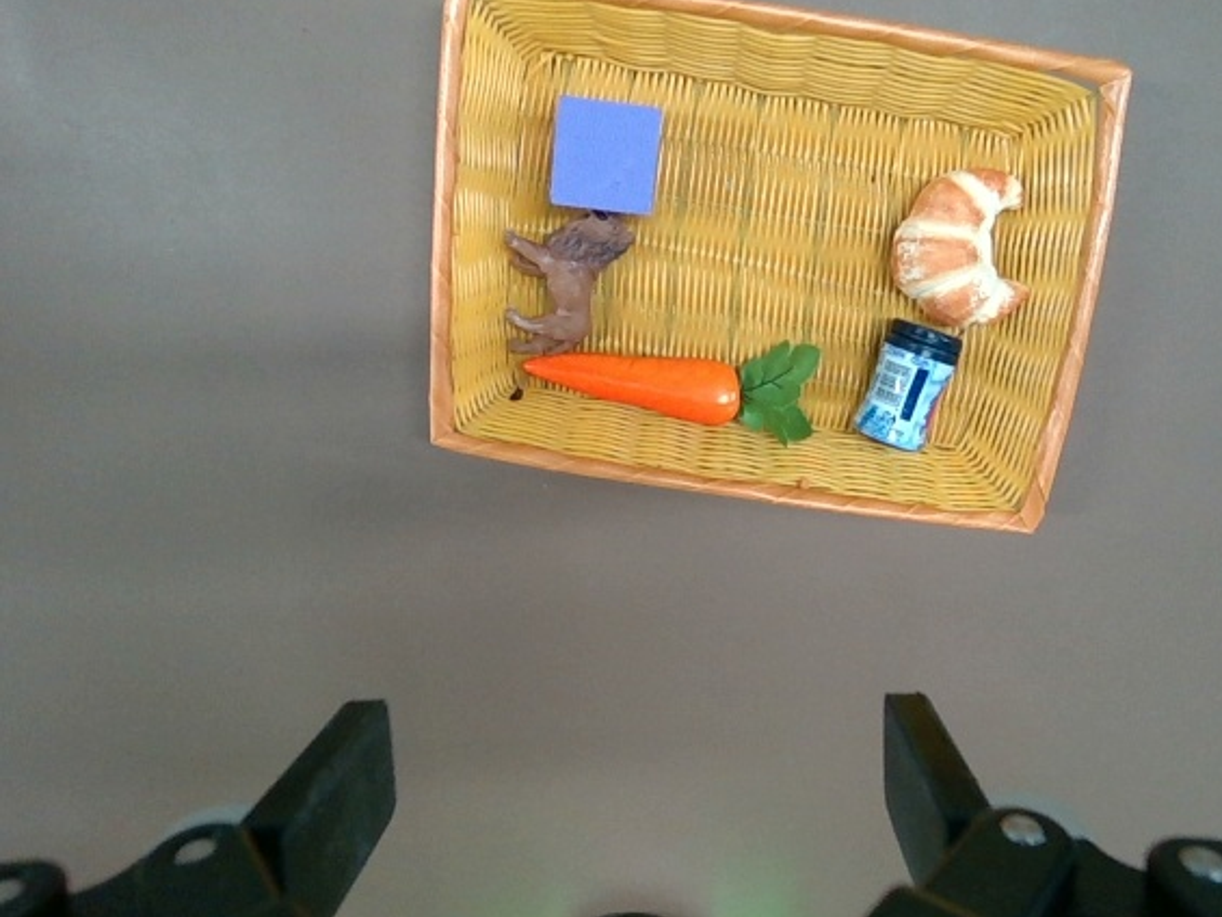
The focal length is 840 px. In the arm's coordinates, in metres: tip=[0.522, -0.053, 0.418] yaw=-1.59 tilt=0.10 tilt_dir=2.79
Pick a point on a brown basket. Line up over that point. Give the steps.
Brown basket: pixel (809, 124)
Going straight down, the gripper lands at: (693, 371)
Gap right in the picture ≈ 0.074 m
Gap up in the picture ≈ 0.155 m
Picture right, in the arm's axes = (cos(yaw), sin(yaw)) = (cos(-1.59), sin(-1.59)) = (-0.019, -1.000)
Picture up, in the arm's axes = (-sin(yaw), cos(yaw)) = (1.000, -0.019)
Move = gap right * picture right + gap up * picture up = 0.074 * (-0.019, -1.000) + 0.155 * (1.000, -0.019) = (0.154, -0.077) m
Target = tip + move = (0.522, -0.053) + (0.154, -0.077) = (0.676, -0.130) m
Length of the move = sqrt(0.154^2 + (-0.077)^2) = 0.172 m
Lined up to begin with (within 0.02 m)? 0.172 >= 0.02, so no
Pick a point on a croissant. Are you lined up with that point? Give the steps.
Croissant: pixel (944, 260)
Going straight down, the gripper lands at: (693, 371)
Gap right in the picture ≈ 0.153 m
Gap up in the picture ≈ 0.071 m
Picture right, in the arm's axes = (cos(yaw), sin(yaw)) = (cos(-1.59), sin(-1.59)) = (-0.019, -1.000)
Picture up, in the arm's axes = (-sin(yaw), cos(yaw)) = (1.000, -0.019)
Move = gap right * picture right + gap up * picture up = 0.153 * (-0.019, -1.000) + 0.071 * (1.000, -0.019) = (0.068, -0.154) m
Target = tip + move = (0.522, -0.053) + (0.068, -0.154) = (0.590, -0.207) m
Length of the move = sqrt(0.068^2 + (-0.154)^2) = 0.168 m
Lined up (within 0.02 m)? 0.168 >= 0.02, so no
